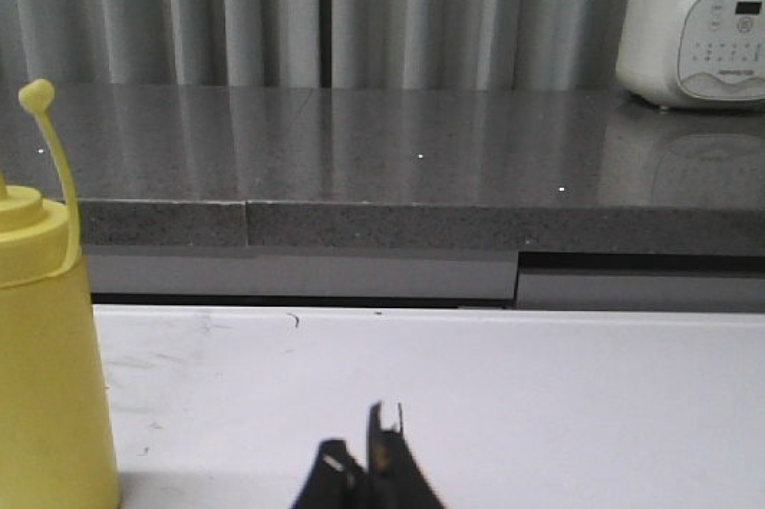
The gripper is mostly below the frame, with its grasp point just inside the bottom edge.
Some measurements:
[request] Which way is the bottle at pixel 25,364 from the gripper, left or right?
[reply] left
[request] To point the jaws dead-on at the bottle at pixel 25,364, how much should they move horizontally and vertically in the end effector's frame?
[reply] Left: 14.5 centimetres, down: 6.4 centimetres.
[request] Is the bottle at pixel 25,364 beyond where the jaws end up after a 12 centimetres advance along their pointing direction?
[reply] Yes.
